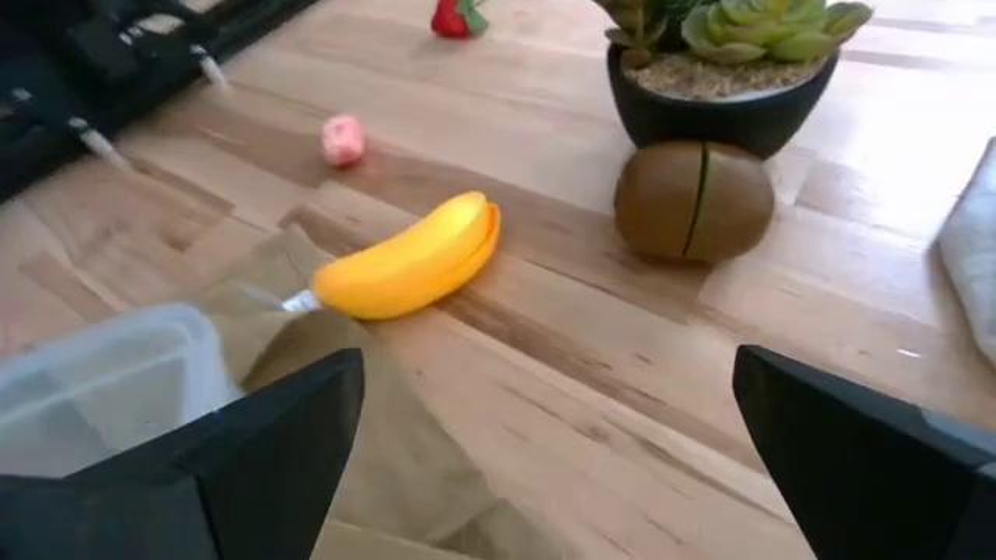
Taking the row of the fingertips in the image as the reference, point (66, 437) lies below it.
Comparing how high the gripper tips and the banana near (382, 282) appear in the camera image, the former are lower.
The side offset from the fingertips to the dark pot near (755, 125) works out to 9 cm to the right.
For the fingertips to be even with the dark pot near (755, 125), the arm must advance 13 cm.
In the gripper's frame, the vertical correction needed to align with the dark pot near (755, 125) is 4 cm up.
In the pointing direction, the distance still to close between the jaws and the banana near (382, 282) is 11 cm.
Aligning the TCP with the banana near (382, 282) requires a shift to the left.
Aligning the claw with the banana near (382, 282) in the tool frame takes 7 cm to the left and 2 cm down.
